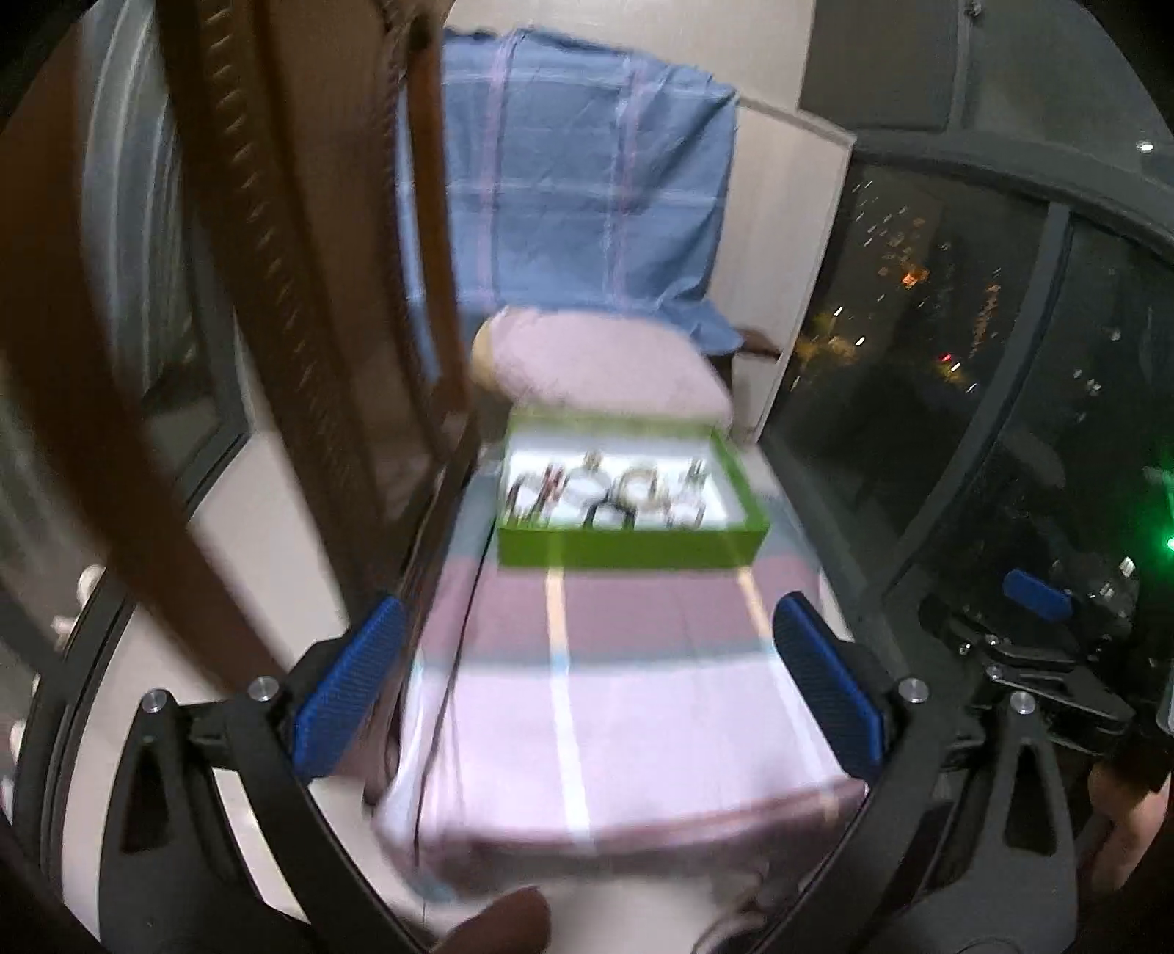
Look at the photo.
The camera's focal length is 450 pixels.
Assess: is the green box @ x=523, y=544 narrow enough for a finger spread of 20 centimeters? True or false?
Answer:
false
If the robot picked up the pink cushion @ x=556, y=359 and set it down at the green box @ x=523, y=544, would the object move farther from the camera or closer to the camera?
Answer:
closer
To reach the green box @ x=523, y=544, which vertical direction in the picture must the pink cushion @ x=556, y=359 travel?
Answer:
down
